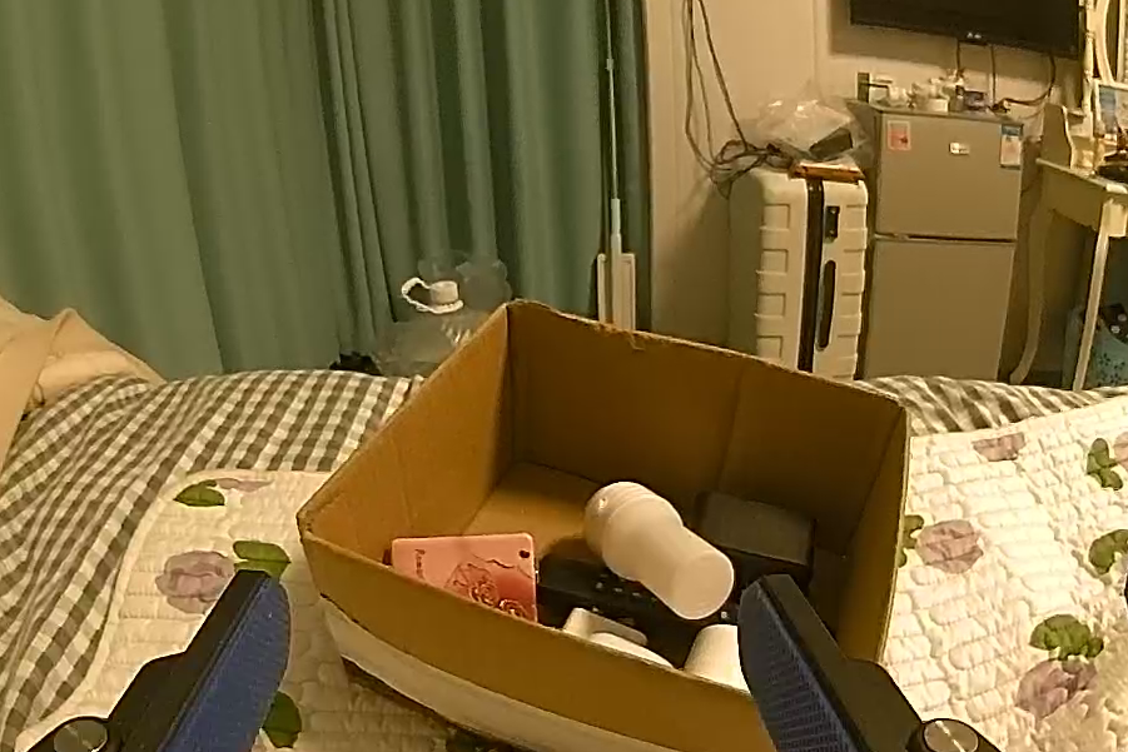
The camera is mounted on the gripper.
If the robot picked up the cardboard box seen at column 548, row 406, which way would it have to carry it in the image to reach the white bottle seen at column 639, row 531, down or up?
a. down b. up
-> a
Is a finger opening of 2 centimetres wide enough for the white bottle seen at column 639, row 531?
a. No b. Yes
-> a
